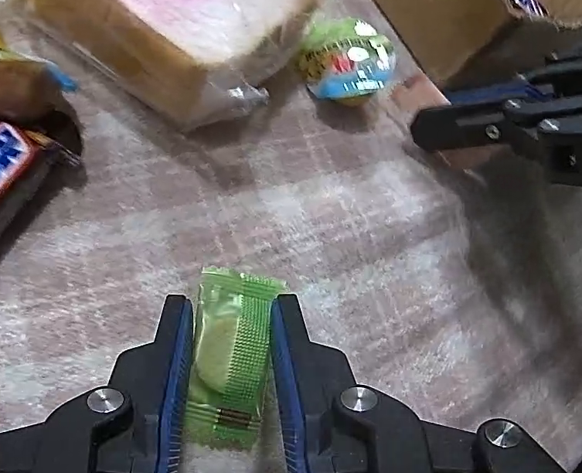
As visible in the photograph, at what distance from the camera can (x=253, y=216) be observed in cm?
15.9

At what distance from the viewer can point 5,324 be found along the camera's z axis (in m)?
0.115

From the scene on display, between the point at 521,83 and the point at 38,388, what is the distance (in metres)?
0.208

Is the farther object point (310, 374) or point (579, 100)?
point (579, 100)

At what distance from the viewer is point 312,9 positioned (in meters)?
0.167

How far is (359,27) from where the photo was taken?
190 millimetres

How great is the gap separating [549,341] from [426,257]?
0.266 ft

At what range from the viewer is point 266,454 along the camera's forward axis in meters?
0.132

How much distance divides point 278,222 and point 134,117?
62 mm

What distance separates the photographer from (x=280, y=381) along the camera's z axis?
0.098m

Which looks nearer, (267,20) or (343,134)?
(267,20)

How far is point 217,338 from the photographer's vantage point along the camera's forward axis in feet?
0.398

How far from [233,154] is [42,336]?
89mm

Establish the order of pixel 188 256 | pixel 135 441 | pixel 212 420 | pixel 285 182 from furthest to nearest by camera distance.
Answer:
pixel 285 182
pixel 188 256
pixel 212 420
pixel 135 441

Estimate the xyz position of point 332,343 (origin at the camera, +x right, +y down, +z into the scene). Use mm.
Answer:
(14, 35, 154)

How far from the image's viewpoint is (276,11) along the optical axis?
0.150 m

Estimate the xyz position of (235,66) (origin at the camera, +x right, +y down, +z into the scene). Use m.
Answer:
(-0.016, -0.051, 0.136)
